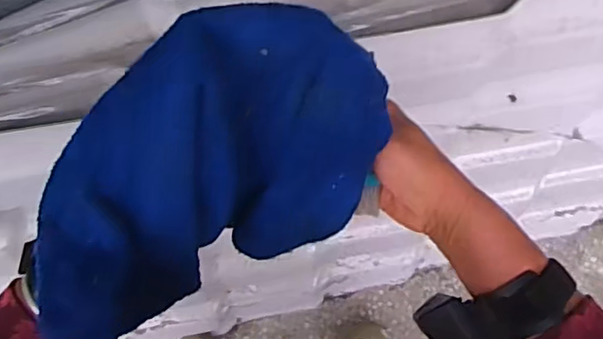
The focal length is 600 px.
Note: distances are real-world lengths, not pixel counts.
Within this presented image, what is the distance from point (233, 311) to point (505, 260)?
0.936 metres

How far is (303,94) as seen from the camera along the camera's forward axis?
32.7cm

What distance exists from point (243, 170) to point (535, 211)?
1082mm

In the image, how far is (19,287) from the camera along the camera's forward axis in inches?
15.26

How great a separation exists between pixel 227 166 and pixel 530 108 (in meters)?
0.707

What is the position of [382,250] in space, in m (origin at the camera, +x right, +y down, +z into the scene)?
(0.169, 0.170, 1.250)

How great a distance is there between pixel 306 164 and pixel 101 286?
13.8 cm

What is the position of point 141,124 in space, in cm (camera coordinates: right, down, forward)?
(-8.5, -2.4, 31.3)

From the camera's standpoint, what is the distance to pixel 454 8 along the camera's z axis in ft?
2.239

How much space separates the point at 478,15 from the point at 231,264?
0.634 m

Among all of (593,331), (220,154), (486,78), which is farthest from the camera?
(486,78)

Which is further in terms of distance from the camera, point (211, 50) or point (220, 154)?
point (220, 154)

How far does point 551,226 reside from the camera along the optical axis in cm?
137.4

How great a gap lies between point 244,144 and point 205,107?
0.046 meters

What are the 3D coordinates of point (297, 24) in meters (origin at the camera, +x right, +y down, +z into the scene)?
(-0.002, -0.074, 0.308)

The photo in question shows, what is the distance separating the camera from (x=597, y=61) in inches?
34.54

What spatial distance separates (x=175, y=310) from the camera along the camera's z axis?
1182mm

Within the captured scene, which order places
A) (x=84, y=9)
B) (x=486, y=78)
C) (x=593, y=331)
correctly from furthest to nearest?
(x=486, y=78) → (x=84, y=9) → (x=593, y=331)

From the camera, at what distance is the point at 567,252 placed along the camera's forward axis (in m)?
1.451

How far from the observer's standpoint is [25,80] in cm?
63.0

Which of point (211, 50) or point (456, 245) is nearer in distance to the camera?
point (211, 50)

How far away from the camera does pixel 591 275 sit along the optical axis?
4.795 feet

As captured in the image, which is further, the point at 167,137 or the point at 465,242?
the point at 465,242
